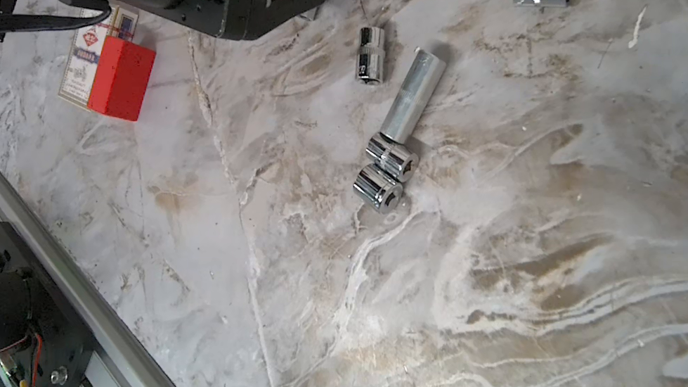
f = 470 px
Query: How long is the red block in reality?
(1) 6 centimeters (2) 11 centimeters
Result: 1
Query: Work out how far the red block is from the camera's viewpoint.
(1) 38 centimeters (2) 13 centimeters (3) 8 centimeters (4) 22 centimeters
Result: 1
